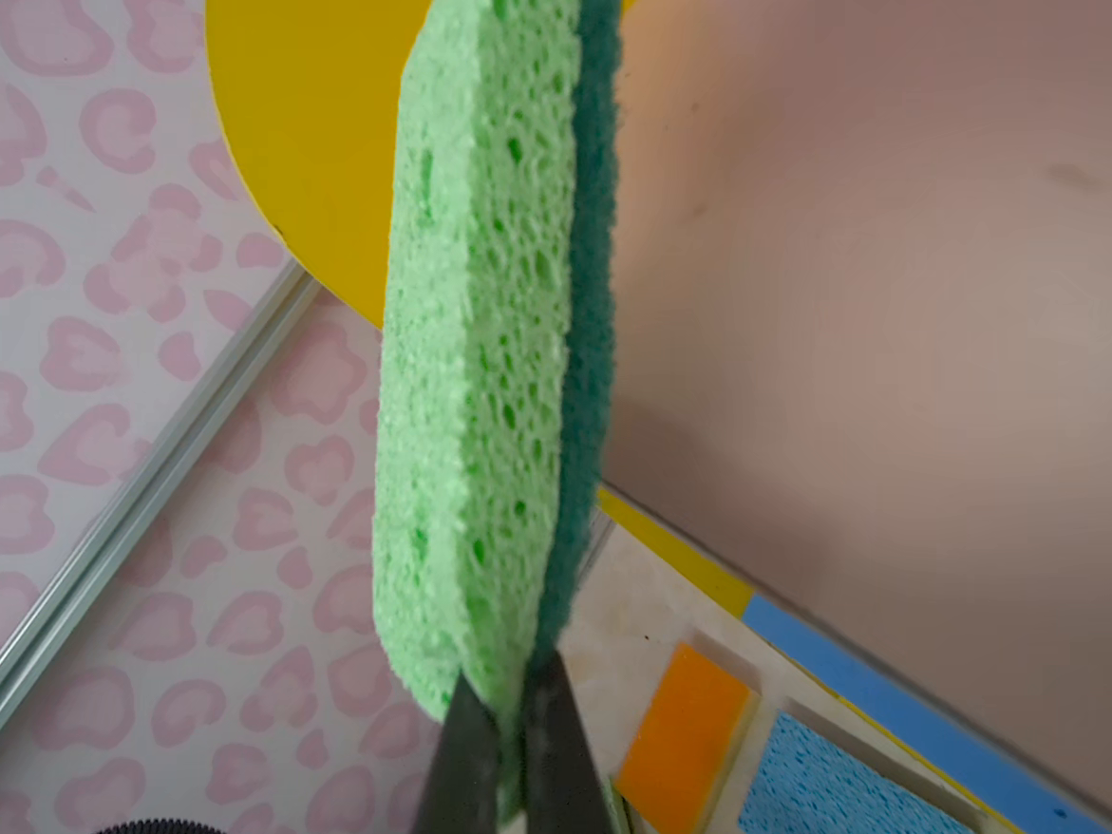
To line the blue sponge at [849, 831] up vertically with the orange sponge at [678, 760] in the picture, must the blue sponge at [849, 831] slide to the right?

No

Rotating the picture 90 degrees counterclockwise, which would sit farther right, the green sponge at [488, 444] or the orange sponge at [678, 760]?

The orange sponge

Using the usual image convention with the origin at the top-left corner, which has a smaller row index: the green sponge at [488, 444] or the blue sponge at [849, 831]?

The green sponge

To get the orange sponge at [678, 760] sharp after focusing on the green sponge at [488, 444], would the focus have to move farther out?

Yes

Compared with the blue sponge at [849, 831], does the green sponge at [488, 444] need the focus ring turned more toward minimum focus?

Yes

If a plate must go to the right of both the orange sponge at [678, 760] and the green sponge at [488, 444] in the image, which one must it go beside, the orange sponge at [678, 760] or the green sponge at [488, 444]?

The orange sponge

